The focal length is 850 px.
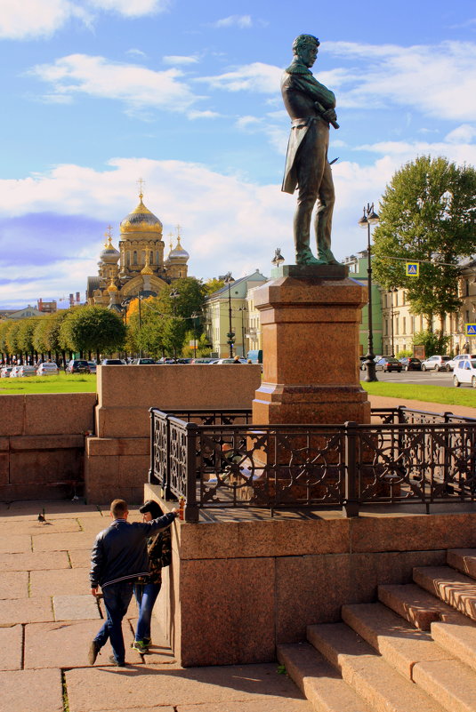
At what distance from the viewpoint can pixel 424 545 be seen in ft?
21.6

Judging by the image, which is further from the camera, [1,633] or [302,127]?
[302,127]

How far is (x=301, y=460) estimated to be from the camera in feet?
23.9

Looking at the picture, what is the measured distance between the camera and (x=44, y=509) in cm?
1245

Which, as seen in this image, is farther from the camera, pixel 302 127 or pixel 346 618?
pixel 302 127

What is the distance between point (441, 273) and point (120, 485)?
61.6 meters

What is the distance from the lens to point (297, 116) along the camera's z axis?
8.18 metres

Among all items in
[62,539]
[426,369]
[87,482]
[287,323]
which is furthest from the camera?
[426,369]

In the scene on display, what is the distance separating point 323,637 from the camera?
239 inches

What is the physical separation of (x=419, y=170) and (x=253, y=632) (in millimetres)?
67964

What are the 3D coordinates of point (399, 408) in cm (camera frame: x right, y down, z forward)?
(178, 58, 930)

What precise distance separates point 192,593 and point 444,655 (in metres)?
1.90

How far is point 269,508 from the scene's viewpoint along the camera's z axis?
6766 millimetres

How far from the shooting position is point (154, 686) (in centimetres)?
588

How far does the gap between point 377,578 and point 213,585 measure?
1285mm

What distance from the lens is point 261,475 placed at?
6953 millimetres

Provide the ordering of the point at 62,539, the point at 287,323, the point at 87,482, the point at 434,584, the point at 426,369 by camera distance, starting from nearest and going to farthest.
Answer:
the point at 434,584
the point at 287,323
the point at 62,539
the point at 87,482
the point at 426,369

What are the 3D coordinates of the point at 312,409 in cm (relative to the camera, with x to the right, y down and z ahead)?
(68, 48, 764)

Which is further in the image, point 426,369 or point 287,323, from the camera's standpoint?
point 426,369

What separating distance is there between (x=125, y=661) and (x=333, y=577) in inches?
66.6

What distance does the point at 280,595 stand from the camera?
639 cm

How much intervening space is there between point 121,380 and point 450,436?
6942mm

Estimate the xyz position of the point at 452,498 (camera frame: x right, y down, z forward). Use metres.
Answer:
(1.73, 1.15, 6.84)
